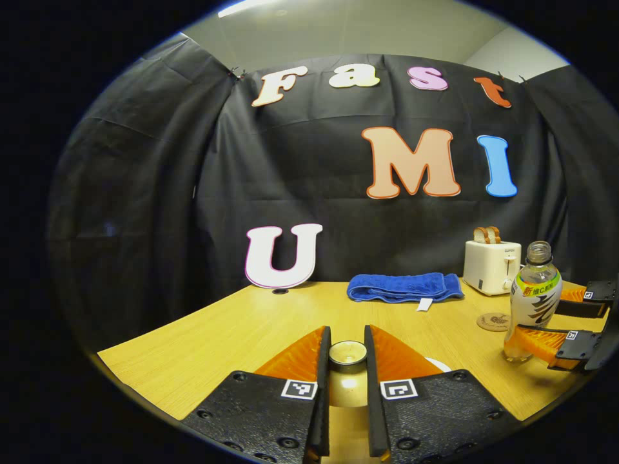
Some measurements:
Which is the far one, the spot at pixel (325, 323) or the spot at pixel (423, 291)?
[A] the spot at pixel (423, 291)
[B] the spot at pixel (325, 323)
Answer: [A] the spot at pixel (423, 291)
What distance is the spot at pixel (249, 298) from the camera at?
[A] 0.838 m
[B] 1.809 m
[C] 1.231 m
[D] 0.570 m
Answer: [D] 0.570 m
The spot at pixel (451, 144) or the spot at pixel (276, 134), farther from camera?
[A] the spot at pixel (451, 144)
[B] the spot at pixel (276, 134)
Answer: [B] the spot at pixel (276, 134)
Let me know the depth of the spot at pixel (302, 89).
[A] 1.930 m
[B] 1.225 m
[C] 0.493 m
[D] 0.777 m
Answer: [D] 0.777 m
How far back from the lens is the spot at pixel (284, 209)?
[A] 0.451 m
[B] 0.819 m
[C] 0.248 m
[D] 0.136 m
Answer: [B] 0.819 m
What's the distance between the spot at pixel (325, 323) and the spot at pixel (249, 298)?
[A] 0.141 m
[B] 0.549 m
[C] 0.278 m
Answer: [C] 0.278 m
